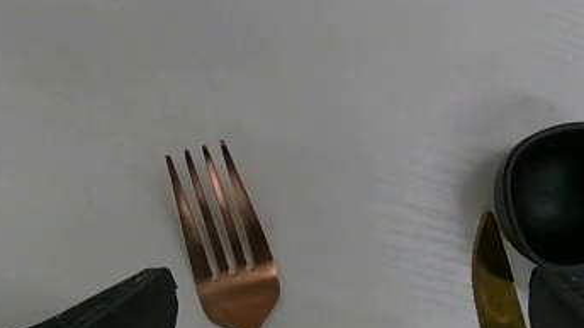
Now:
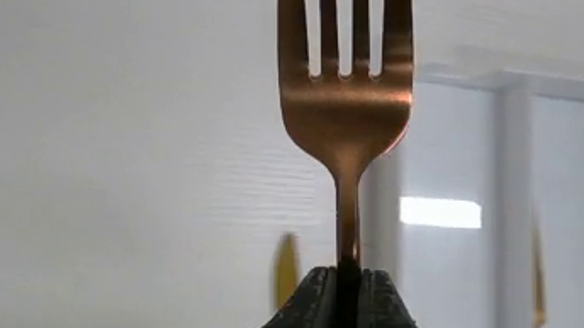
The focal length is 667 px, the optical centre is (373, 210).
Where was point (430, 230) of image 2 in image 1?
out of view
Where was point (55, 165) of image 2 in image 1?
out of view
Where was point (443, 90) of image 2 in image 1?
out of view
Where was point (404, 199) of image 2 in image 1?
out of view
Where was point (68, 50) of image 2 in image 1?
out of view
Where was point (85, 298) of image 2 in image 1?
out of view
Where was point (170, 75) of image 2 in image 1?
out of view
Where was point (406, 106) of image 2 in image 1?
moved
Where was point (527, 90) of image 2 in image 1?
out of view
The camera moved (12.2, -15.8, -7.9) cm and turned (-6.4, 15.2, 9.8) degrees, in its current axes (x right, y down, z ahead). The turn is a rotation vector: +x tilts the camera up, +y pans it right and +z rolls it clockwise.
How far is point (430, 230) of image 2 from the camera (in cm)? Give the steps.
In image 1: out of view, so can't triangulate
Depth ≈ 38.1 cm
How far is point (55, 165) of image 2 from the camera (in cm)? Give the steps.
In image 1: out of view, so can't triangulate
Depth ≈ 32.2 cm
